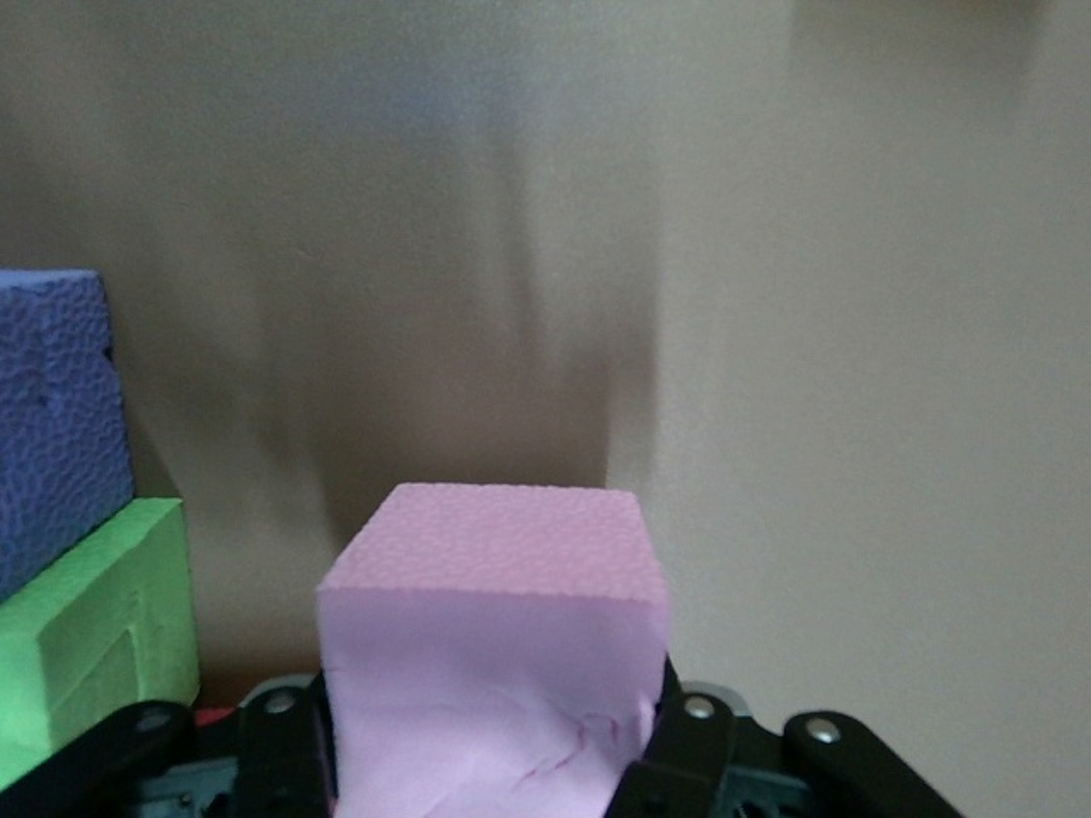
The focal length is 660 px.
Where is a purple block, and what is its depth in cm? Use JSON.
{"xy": [53, 428], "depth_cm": 13.8}
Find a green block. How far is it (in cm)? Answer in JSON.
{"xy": [94, 633], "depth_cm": 13.6}
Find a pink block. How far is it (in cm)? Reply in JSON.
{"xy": [493, 650], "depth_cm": 11.1}
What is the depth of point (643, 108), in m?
0.156
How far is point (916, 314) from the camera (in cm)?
17.9
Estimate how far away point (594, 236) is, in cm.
16.4
